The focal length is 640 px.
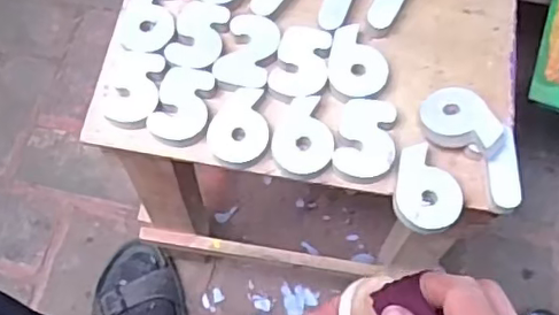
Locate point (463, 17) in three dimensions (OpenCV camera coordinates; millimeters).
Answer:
(152, -116, 545)

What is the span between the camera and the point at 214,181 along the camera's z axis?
0.858 m

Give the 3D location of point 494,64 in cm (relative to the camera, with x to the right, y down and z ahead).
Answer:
(17.2, -7.4, 53.0)

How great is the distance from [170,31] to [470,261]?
1.680 feet

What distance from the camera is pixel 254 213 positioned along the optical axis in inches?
33.89

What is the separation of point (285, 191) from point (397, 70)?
0.373 m

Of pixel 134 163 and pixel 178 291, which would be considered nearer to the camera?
pixel 134 163

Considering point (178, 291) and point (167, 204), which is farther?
point (178, 291)

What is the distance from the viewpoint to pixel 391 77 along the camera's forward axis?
0.525 metres

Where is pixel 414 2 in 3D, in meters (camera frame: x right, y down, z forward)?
(0.113, -0.129, 0.547)

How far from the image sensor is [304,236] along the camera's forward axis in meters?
0.849

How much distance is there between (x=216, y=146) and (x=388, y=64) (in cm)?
15.4

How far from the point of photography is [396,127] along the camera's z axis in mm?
507

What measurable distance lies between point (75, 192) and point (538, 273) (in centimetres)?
61.4

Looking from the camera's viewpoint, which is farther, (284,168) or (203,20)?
(203,20)

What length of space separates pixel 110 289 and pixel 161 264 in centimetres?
6.8

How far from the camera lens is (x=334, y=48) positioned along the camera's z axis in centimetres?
51.9

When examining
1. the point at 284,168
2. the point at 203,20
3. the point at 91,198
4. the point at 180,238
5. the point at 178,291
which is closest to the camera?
the point at 284,168

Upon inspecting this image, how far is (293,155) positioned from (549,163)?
0.538 meters

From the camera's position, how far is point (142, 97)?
0.501 meters

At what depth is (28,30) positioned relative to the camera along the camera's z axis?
3.231 ft

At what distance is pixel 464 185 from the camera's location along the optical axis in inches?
19.28

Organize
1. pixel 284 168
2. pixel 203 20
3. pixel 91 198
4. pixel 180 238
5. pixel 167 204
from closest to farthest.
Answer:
pixel 284 168, pixel 203 20, pixel 167 204, pixel 180 238, pixel 91 198
